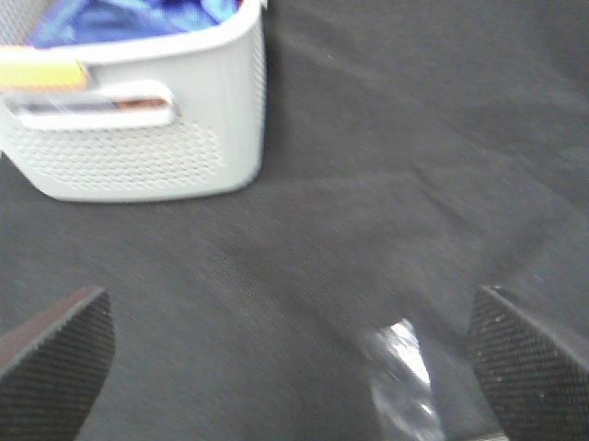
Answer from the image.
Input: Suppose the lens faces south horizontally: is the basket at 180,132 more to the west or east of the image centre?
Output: east
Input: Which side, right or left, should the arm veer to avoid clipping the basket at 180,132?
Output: right
